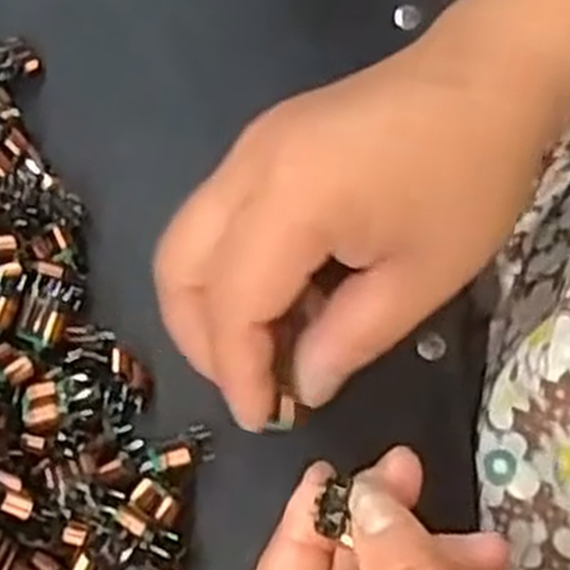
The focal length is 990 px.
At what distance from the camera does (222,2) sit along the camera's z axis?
1.187ft

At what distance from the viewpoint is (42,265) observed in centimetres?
31.6

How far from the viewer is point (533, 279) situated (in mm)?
342

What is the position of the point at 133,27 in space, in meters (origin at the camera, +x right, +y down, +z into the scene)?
(-0.056, -0.095, 0.354)

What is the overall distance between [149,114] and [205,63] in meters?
0.03

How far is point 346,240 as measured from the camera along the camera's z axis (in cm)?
26.5

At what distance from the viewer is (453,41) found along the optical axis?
0.28m

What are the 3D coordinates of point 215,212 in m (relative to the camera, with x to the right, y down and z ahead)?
(-0.019, -0.020, 0.274)

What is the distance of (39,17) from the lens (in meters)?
0.35

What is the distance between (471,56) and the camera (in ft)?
0.91

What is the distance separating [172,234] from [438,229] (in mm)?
74

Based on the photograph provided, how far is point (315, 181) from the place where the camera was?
0.848ft

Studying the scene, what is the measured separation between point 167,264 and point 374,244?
59 mm

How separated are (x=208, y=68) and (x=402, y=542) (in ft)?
0.59

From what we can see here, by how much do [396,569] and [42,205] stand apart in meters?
0.15

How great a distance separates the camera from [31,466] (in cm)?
29.2

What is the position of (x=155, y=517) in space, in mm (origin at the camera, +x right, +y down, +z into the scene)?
(-40, 70, 307)

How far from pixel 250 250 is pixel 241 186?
1.8 cm
